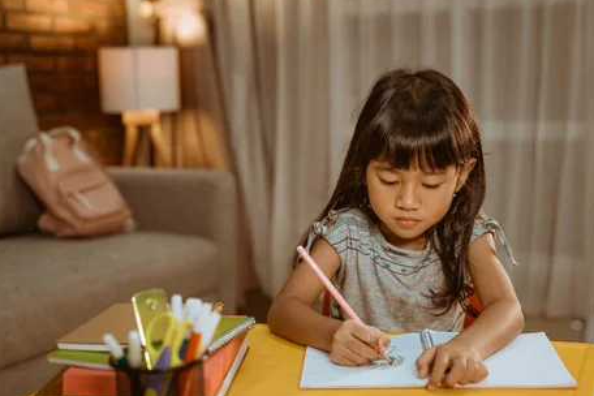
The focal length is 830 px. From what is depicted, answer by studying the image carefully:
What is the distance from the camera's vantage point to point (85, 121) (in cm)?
347

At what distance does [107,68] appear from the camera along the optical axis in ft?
10.8

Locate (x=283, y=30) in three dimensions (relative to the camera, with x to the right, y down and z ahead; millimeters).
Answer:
(-55, -669, 3321)

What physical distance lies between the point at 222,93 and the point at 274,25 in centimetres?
36

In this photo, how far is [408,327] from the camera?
1435mm

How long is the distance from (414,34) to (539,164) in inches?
26.6

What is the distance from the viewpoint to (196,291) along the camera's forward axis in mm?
2543

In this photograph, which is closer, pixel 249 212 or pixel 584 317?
pixel 584 317

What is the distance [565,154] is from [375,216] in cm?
161

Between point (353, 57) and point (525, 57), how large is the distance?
67 cm

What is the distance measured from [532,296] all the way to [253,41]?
1.51 metres

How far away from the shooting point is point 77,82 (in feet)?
11.3

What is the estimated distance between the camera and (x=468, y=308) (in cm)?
140

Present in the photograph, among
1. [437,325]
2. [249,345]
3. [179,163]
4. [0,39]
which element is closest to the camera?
[249,345]

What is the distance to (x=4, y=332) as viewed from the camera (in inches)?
74.4

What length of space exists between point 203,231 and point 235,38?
1.08 m

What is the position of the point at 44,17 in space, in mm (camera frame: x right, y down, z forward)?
(-981, -702, 3241)

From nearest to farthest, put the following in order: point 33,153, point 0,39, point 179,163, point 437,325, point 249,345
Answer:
point 249,345
point 437,325
point 33,153
point 0,39
point 179,163

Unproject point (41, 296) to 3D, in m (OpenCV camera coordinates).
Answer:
(-0.61, 0.24, 1.99)

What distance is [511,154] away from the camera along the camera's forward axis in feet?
9.67

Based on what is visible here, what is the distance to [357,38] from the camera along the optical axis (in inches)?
127

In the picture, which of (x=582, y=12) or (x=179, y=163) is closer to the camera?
(x=582, y=12)
